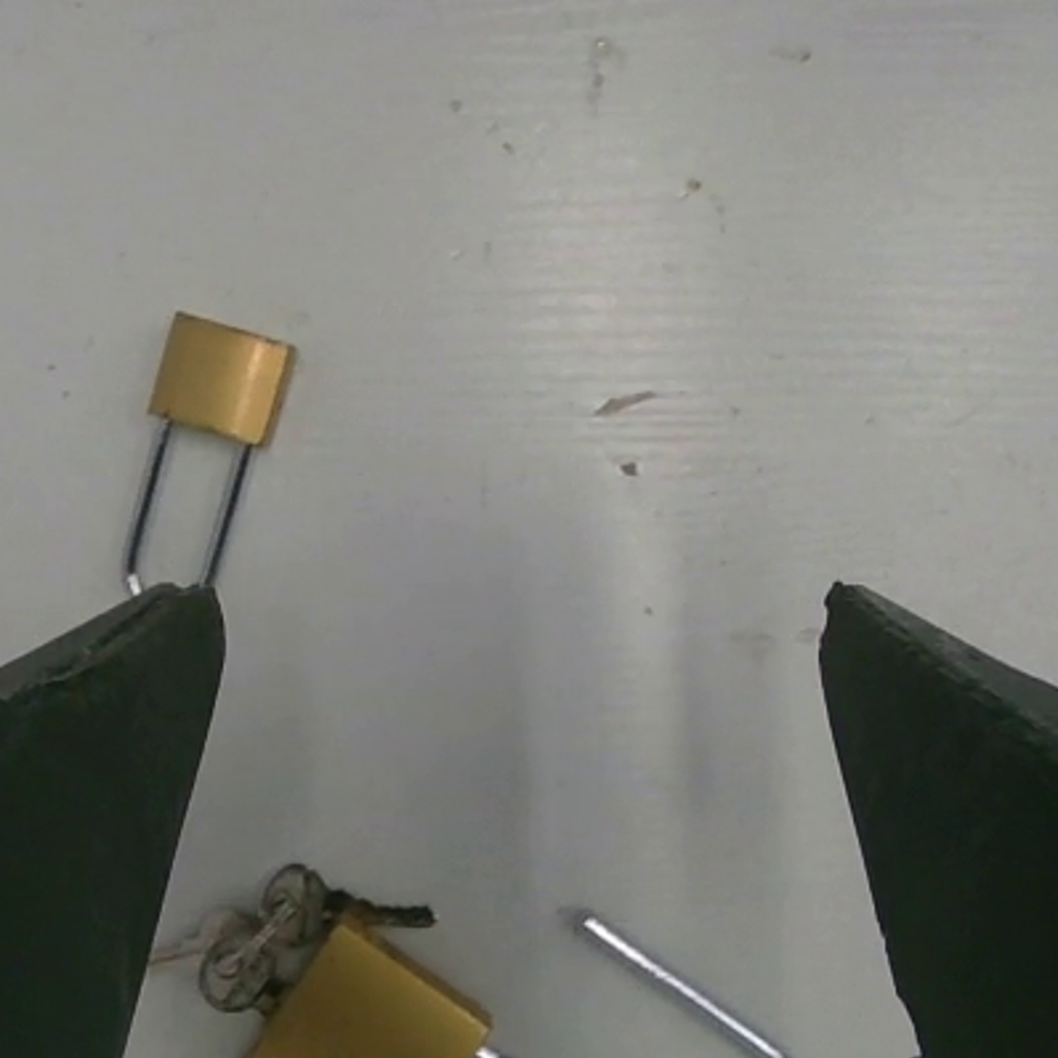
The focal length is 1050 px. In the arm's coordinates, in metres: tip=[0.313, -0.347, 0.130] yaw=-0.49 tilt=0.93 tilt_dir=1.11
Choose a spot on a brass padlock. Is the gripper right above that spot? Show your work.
Brass padlock: pixel (221, 381)
Where the gripper would land: (537, 583)
Error right in the picture ≈ -0.075 m
Error up in the picture ≈ 0.049 m
Picture right, in the arm's axes = (cos(yaw), sin(yaw)) = (cos(-0.49), sin(-0.49)) = (0.882, -0.471)
Picture up, in the arm's axes = (-sin(yaw), cos(yaw)) = (0.471, 0.882)
Move = error right × picture right + error up × picture up = -0.075 × (0.882, -0.471) + 0.049 × (0.471, 0.882) = (-0.043, 0.079) m
New position = tip + move = (0.313, -0.347) + (-0.043, 0.079) = (0.270, -0.268) m
Length of the move = √((-0.043)² + 0.079²) = 0.090 m
Lined up (within 0.02 m)? 0.090 ≥ 0.02, so no
